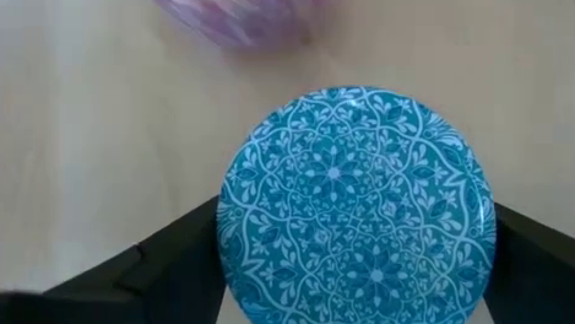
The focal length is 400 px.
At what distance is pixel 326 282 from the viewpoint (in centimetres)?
8.3

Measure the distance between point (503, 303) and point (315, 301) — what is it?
42mm

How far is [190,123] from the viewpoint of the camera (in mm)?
136

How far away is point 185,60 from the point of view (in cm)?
13.8

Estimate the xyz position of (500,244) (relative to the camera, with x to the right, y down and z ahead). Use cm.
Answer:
(4.7, 1.8, 8.5)

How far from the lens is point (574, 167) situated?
0.365 feet

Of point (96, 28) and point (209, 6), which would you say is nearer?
point (209, 6)

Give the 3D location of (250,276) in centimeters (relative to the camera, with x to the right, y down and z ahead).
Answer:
(-0.8, 2.4, 8.5)

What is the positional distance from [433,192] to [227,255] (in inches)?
1.79

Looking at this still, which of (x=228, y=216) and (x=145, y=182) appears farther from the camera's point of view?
(x=145, y=182)

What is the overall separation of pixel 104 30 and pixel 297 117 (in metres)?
0.10

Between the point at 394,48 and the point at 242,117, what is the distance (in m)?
0.05

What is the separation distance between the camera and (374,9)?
12.7 cm

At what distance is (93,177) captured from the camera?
5.58 inches

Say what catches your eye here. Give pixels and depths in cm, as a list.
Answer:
- light blue holder [357,226]: 8.2 cm

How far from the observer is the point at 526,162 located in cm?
11.4

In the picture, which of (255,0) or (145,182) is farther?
(145,182)

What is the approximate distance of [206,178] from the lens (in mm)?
133
